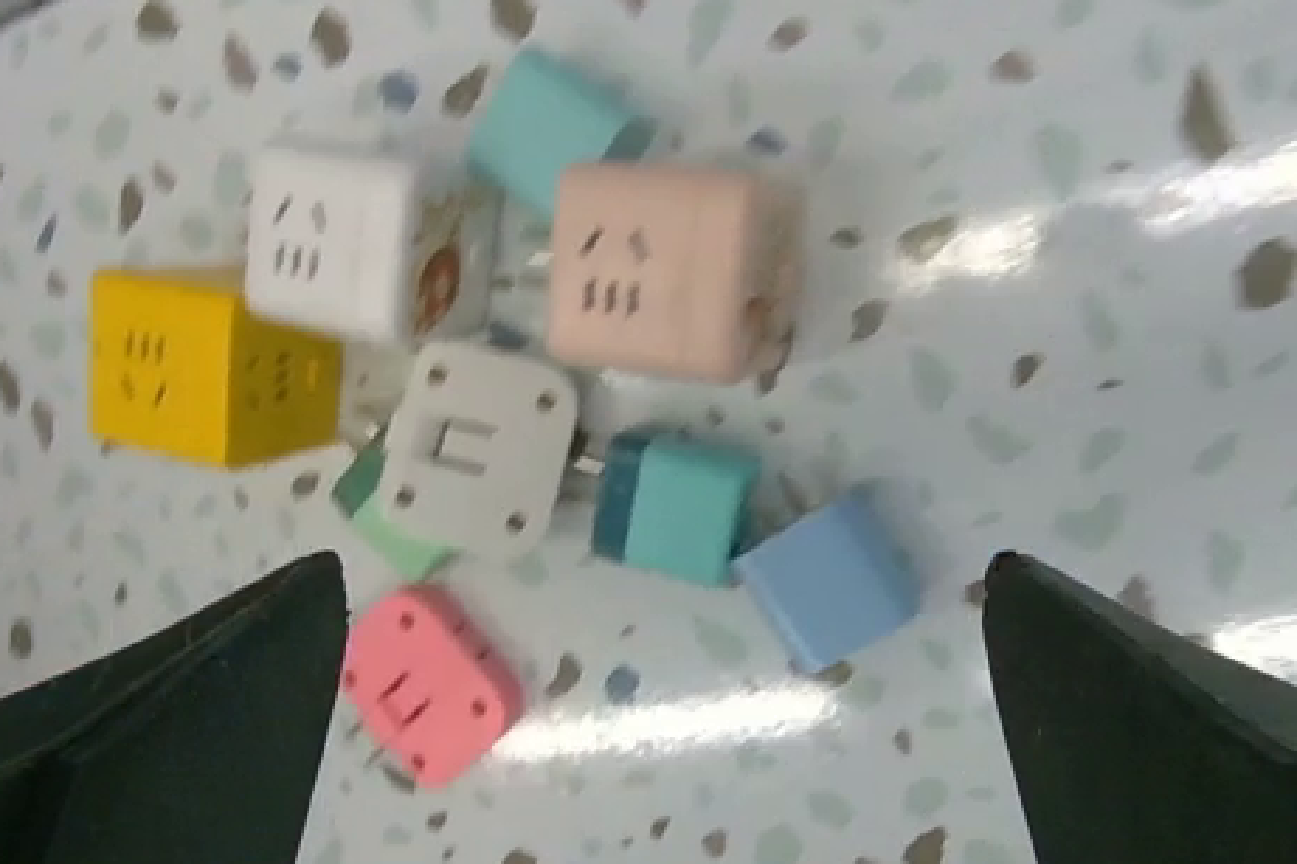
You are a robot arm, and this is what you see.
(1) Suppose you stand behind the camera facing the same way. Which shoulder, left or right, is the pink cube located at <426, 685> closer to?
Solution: left
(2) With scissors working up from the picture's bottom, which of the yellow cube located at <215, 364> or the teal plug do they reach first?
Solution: the teal plug
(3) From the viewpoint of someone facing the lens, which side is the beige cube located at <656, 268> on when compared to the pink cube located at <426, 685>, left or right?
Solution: left
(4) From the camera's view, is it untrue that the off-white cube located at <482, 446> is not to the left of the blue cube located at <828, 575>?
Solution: yes
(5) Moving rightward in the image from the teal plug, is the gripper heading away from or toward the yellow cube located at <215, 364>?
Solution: away from
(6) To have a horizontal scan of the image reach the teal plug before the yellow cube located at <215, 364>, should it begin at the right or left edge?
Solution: right
